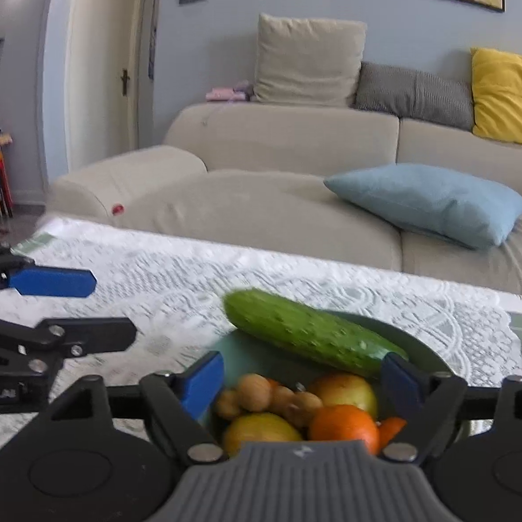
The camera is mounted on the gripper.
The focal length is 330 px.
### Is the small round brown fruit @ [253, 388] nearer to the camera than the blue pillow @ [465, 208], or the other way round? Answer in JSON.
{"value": "small round brown fruit"}

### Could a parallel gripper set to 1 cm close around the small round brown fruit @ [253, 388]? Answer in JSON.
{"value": false}

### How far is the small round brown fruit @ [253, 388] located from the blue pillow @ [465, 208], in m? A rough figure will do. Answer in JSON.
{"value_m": 0.59}

